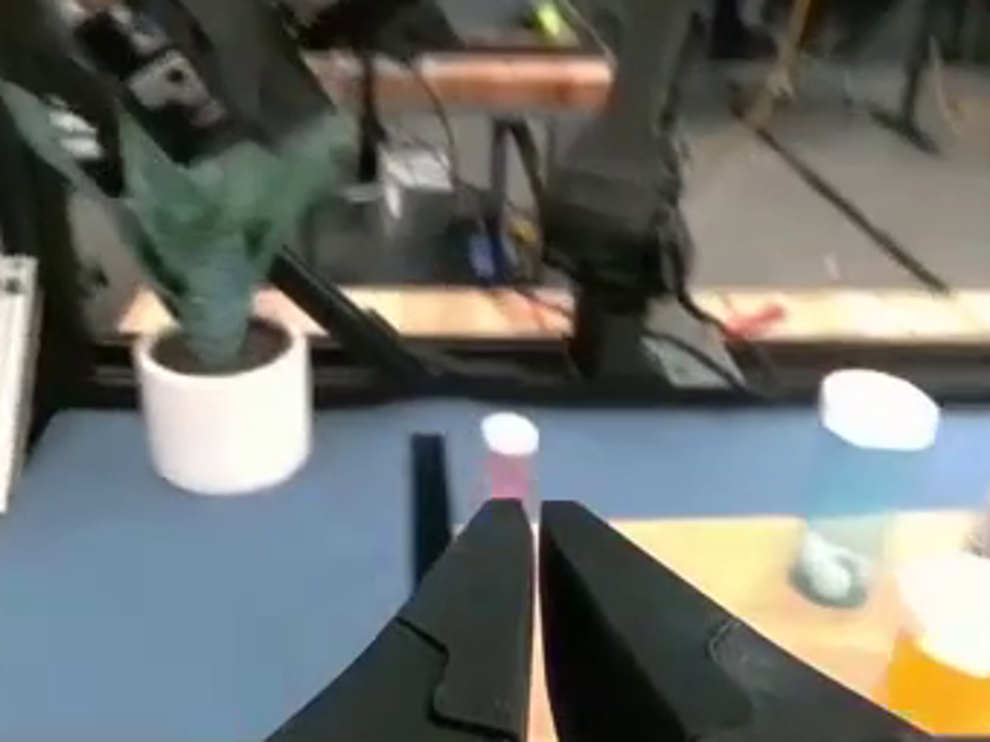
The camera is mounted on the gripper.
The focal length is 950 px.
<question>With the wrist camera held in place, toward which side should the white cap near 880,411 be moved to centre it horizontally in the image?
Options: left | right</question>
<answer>left</answer>
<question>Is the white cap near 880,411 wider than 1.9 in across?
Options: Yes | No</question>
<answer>No</answer>
